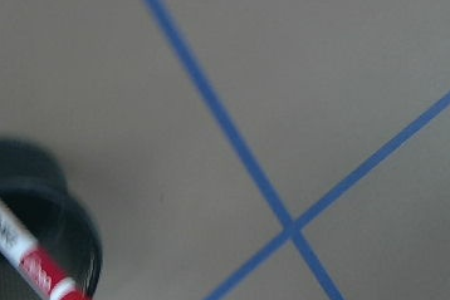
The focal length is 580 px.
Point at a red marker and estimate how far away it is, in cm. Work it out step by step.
Pixel: (15, 242)
Opposite edges: (28, 281), (52, 259)
Apparent span = sqrt((52 - 28)**2 + (281 - 259)**2) = 33 px
Real span ~ 1.7 cm
Depth = focal length * real span / apparent span = 580 * 1.7 / 33 = 29.9 cm
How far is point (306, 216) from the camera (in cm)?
46.0
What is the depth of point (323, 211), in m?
0.464
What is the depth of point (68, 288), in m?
0.312
